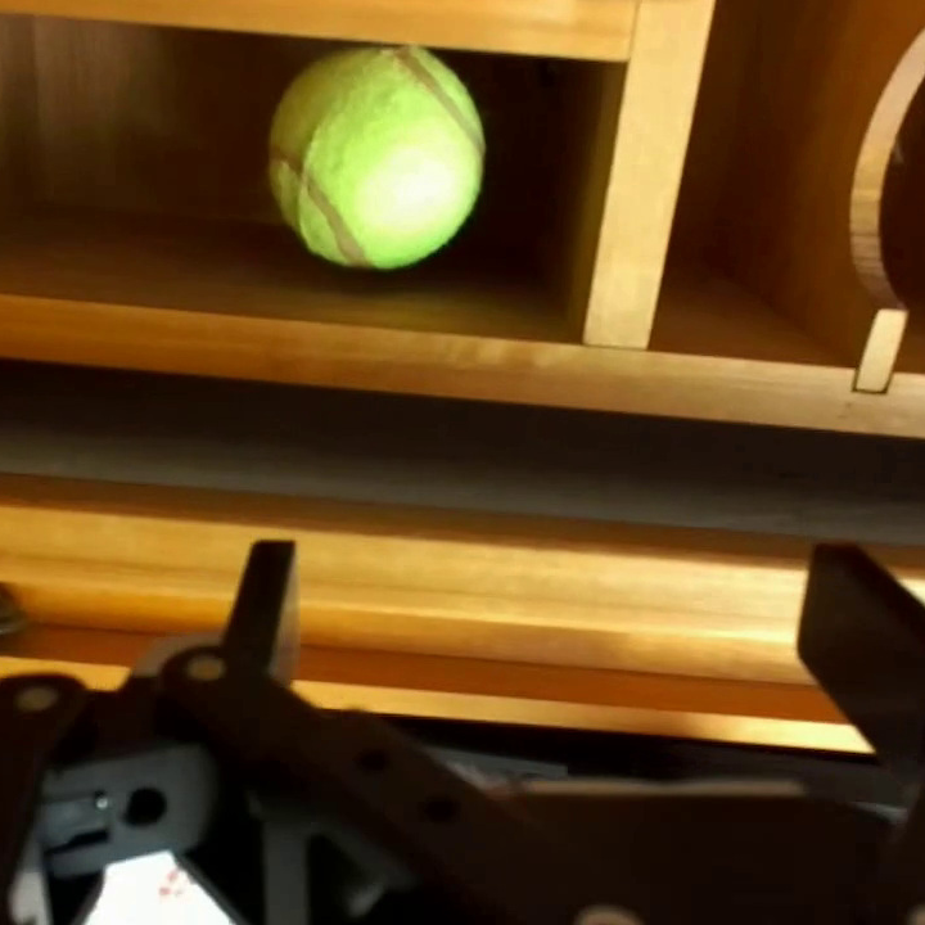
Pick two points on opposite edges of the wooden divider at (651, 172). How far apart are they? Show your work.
Real span ~ 1.8 cm
Edge pixels: (611, 164), (681, 178)
Span in pixels = sqrt((681 - 611)**2 + (178 - 164)**2) = 71 px
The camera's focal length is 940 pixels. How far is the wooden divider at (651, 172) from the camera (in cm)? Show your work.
Distance = focal length * real span / span in pixels = 940 * 1.8 / 71 = 23.8 cm
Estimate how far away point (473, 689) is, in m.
0.26
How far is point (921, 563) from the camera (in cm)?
22.7
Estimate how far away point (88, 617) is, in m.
0.24
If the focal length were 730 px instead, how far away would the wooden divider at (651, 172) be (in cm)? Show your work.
Distance = focal length * real span / span in pixels = 730 * 1.8 / 71 = 18.5 cm
